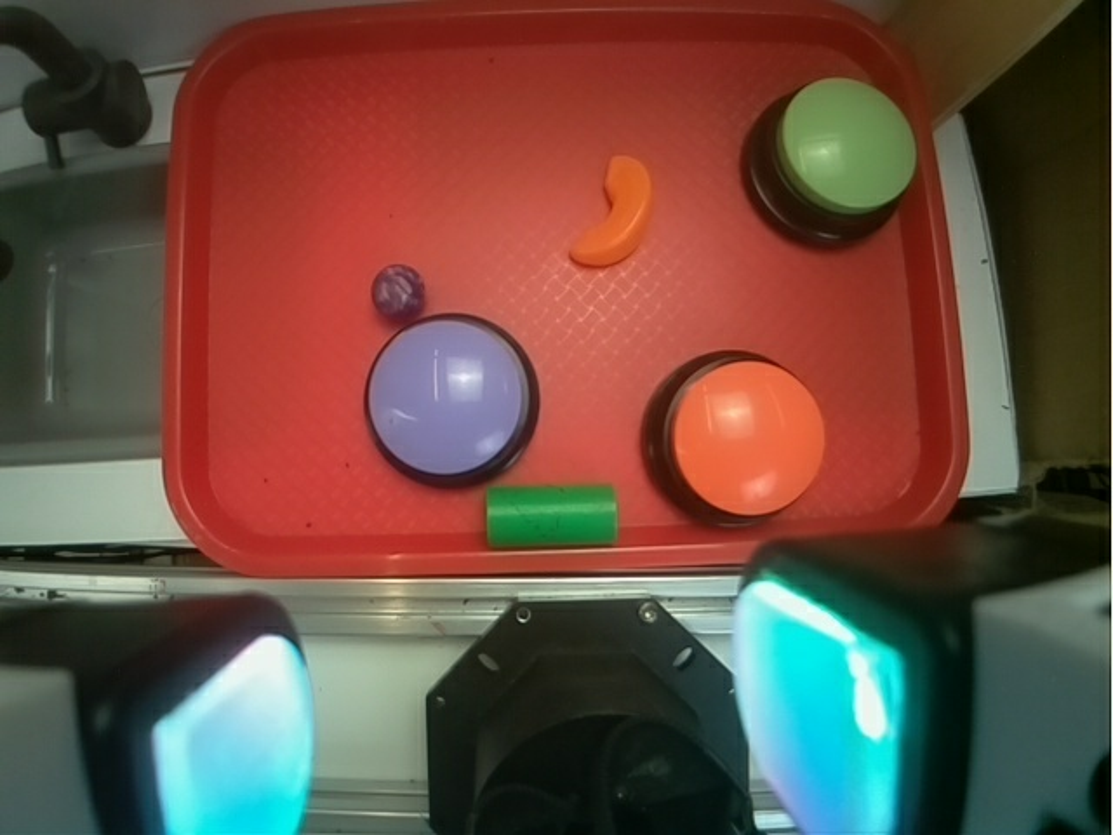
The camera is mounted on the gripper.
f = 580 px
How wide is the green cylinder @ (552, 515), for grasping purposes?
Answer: 2.9 cm
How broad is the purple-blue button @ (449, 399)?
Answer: 7.9 cm
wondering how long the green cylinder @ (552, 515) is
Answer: 6.2 cm
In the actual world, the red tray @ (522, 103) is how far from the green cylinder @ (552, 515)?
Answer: 22.3 cm
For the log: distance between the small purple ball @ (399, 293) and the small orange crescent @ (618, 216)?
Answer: 11.8 cm
